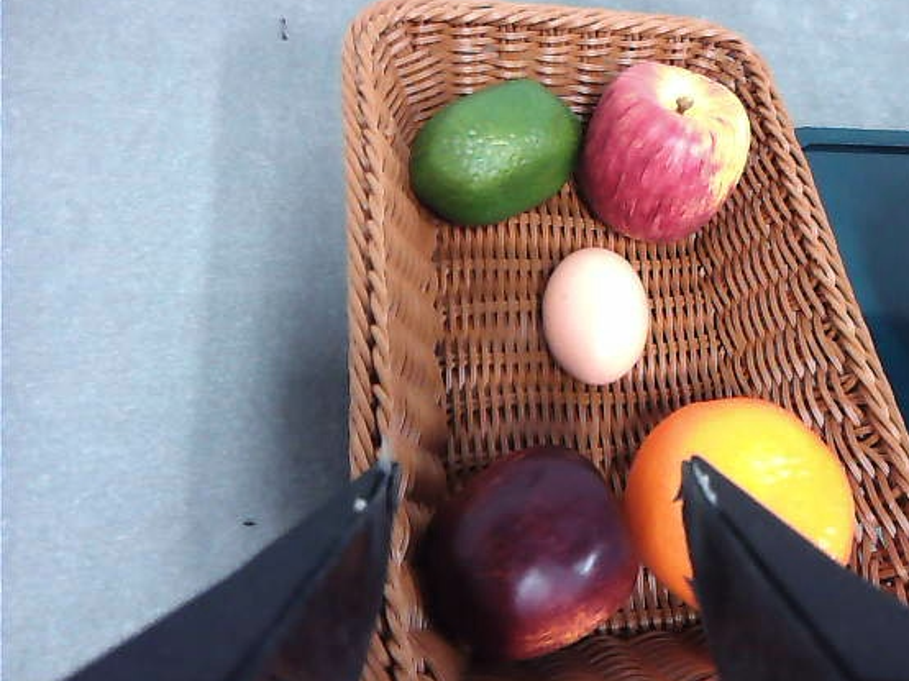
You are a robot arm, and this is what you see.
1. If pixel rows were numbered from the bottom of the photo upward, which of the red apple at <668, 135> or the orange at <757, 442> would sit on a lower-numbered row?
the orange
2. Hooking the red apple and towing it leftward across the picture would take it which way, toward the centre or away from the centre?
toward the centre
